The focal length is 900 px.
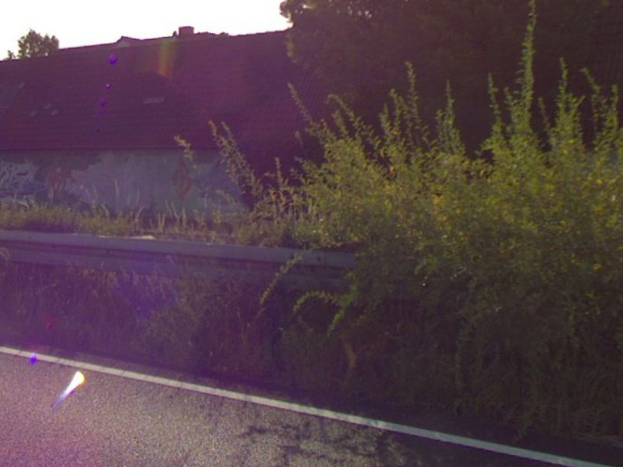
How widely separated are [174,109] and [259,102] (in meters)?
3.30

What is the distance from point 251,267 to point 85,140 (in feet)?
87.2

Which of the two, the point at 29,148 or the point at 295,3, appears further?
the point at 29,148

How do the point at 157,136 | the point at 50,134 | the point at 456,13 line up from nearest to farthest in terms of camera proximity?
the point at 456,13 → the point at 157,136 → the point at 50,134

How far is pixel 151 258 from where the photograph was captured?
7.71m

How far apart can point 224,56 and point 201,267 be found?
25.8 m

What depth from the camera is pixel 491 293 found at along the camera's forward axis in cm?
633

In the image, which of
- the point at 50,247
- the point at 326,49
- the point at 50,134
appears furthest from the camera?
the point at 50,134

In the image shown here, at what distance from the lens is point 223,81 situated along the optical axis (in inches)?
1243

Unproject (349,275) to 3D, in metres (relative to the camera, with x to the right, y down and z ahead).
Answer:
(0.24, 0.28, 6.66)

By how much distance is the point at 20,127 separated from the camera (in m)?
34.7

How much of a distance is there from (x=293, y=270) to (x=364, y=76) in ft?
58.4

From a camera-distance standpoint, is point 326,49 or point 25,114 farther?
point 25,114

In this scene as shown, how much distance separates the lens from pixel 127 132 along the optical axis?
31.8m

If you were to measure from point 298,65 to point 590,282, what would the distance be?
25631mm

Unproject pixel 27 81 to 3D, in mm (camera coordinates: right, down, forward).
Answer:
(-11914, -6198, 36559)

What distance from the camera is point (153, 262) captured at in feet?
25.1

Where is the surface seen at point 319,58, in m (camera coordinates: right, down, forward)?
(0.19, -4.57, 24.66)

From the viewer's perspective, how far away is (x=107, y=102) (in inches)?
1316

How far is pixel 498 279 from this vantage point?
5737mm

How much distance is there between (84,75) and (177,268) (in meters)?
29.5

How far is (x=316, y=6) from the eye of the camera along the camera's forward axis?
23.9 m

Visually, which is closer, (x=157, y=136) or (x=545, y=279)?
(x=545, y=279)
